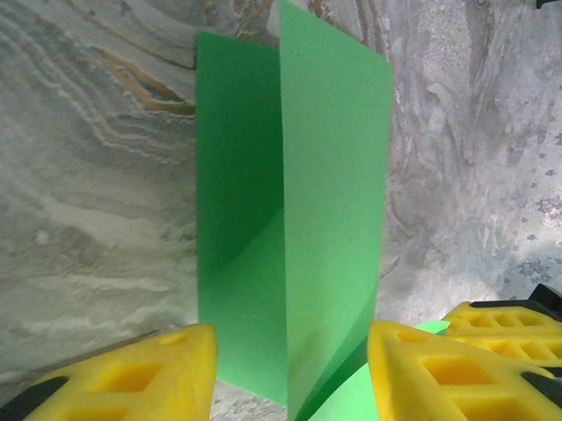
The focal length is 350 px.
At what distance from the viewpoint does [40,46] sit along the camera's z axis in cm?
6.2

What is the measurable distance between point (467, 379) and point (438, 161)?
176mm

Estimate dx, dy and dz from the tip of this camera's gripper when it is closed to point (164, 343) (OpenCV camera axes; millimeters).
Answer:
(-29, -5, -15)

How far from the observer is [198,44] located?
8.4 cm

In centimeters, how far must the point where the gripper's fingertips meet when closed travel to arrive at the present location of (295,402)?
1.5

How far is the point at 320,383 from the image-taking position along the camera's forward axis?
97 millimetres

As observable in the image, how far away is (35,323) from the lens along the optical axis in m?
0.072

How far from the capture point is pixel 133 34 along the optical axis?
0.073 metres

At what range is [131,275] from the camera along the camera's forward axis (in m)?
0.086

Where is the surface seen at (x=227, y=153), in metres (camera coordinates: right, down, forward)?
(-0.015, -0.015, 0.090)

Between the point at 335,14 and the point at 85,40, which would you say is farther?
the point at 335,14

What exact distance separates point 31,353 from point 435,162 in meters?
0.217

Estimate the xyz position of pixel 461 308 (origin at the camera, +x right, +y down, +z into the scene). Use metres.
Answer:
(0.088, 0.048, 0.170)

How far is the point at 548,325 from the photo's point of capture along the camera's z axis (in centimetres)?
15.6

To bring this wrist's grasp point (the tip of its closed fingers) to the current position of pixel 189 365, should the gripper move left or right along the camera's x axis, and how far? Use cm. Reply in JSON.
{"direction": "left", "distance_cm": 2.1}

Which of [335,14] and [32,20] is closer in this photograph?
[32,20]

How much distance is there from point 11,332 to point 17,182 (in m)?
0.031

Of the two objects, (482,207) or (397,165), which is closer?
(397,165)

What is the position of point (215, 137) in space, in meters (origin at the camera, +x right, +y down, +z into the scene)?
(-0.018, -0.019, 0.090)

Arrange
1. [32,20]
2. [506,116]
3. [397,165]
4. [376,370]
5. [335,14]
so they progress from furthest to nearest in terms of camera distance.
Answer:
[506,116] → [397,165] → [335,14] → [376,370] → [32,20]

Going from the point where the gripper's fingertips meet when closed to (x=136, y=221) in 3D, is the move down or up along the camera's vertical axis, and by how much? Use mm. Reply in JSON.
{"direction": "up", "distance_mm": 32}

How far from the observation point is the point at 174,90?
83 millimetres

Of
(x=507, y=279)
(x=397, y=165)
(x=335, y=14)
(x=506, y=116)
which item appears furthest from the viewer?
(x=507, y=279)

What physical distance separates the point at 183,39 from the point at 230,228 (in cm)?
4.8

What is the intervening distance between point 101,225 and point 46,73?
0.107ft

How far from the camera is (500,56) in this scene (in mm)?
267

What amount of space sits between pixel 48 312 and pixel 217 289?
0.135 feet
